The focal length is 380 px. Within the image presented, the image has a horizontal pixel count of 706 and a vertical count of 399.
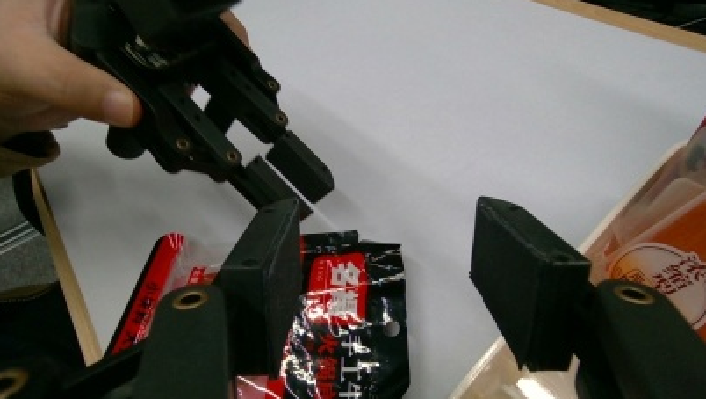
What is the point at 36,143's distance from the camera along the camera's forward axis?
23.3 cm

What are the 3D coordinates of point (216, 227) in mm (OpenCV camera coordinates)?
(-93, 19, 262)

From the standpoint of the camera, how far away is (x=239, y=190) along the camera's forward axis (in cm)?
19.0

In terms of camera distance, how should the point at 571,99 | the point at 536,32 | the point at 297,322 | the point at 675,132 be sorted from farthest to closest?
1. the point at 536,32
2. the point at 571,99
3. the point at 675,132
4. the point at 297,322

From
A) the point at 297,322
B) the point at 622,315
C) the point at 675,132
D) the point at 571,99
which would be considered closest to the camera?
the point at 622,315

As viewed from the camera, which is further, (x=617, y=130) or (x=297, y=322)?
(x=617, y=130)

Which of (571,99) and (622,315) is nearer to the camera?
(622,315)

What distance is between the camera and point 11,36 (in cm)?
15.8

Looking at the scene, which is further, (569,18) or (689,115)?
(569,18)

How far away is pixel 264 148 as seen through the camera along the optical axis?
1.016ft

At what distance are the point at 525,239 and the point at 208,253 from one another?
216 millimetres

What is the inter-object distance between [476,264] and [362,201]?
0.546 feet

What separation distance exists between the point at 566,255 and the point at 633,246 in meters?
0.110

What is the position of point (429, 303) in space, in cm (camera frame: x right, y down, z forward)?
(4.2, 5.7, 21.1)

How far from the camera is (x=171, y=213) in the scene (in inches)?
10.80

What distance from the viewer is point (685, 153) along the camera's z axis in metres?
0.187

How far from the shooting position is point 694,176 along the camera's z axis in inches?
7.12

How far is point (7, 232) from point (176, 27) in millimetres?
1439

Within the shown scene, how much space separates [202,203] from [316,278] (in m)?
0.116

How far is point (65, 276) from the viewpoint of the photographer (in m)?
0.256

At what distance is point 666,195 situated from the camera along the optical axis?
0.166m

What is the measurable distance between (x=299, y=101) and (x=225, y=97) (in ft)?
0.496

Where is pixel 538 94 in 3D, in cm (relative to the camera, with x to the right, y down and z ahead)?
(15.6, -8.9, 32.0)
